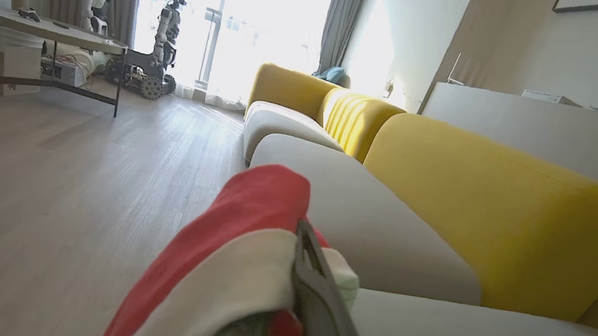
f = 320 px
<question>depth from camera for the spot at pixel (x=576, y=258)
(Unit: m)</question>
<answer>Maybe 0.76 m.</answer>
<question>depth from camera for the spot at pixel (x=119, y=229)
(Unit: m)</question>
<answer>Maybe 1.08 m.</answer>
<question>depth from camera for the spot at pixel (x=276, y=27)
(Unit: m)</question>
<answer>Maybe 3.90 m.</answer>
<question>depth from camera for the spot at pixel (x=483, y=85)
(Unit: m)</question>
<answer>Maybe 2.05 m.</answer>
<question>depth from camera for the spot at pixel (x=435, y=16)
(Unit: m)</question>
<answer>Maybe 2.23 m.</answer>
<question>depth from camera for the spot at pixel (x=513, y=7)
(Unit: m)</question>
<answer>Maybe 1.96 m.</answer>
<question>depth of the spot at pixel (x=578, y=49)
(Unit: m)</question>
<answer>1.50 m, roughly.</answer>
